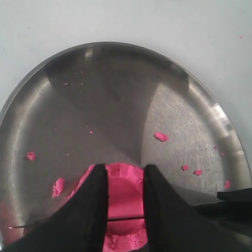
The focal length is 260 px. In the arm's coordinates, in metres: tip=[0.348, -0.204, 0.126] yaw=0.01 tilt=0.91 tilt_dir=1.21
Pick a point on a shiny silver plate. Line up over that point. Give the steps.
Shiny silver plate: pixel (113, 89)
Spot straight below the gripper: (68, 209)
Gap right in the picture: about 0.035 m
Gap up in the picture: about 0.120 m
Picture right, in the arm's axes = (cos(yaw), sin(yaw)) = (cos(0.01), sin(0.01)) = (1.000, 0.010)
Picture up, in the arm's axes = (-sin(yaw), cos(yaw)) = (-0.010, 1.000)
Move = gap right * picture right + gap up * picture up = 0.035 * (1.000, 0.010) + 0.120 * (-0.010, 1.000) = (0.034, 0.120) m
Goal = tip + move = (0.348, -0.204) + (0.034, 0.120) = (0.382, -0.084) m
Length of the move = sqrt(0.034^2 + 0.120^2) = 0.125 m
Lined up to begin with (within 0.02 m)? 0.125 >= 0.02, so no
